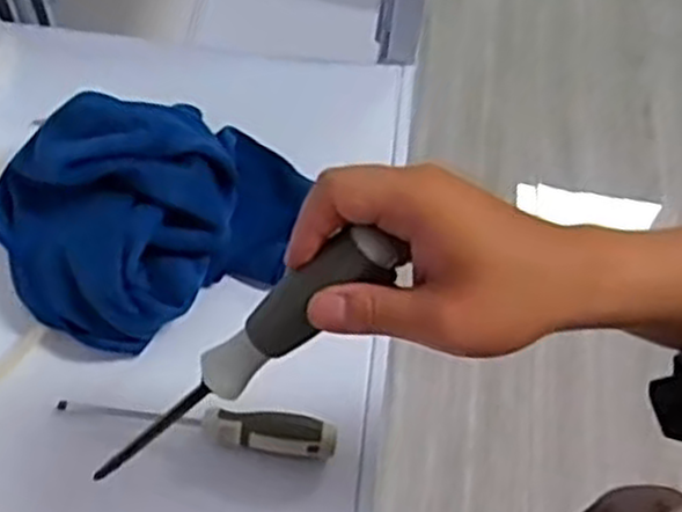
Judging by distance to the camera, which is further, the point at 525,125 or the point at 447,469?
the point at 525,125

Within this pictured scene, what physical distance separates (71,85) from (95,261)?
0.235m

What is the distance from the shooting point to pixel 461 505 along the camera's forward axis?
1.543 metres

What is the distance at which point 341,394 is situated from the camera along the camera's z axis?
24.16 inches

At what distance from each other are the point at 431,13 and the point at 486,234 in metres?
1.733

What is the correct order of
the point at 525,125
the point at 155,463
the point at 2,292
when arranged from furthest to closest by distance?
1. the point at 525,125
2. the point at 2,292
3. the point at 155,463

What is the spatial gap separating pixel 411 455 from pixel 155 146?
1.017 m

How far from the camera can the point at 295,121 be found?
33.43 inches

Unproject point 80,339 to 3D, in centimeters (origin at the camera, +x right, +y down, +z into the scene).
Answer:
(-18.3, 5.9, 63.5)

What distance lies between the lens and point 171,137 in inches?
24.84

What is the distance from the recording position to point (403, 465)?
5.024 ft

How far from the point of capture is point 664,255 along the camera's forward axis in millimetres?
438

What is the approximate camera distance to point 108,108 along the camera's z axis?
638 mm

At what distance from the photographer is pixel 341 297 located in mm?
412

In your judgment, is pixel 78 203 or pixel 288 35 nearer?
pixel 78 203

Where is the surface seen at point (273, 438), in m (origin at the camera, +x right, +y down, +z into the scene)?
(-0.045, 0.119, 0.604)

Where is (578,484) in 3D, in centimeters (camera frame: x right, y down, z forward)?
(38.5, 37.1, 154.3)

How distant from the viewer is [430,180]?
16.21 inches

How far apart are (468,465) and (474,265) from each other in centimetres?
119.8

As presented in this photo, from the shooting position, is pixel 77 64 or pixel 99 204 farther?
pixel 77 64

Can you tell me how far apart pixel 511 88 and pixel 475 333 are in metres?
1.876

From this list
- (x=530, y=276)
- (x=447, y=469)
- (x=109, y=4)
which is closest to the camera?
(x=530, y=276)

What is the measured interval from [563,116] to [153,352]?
177.1cm
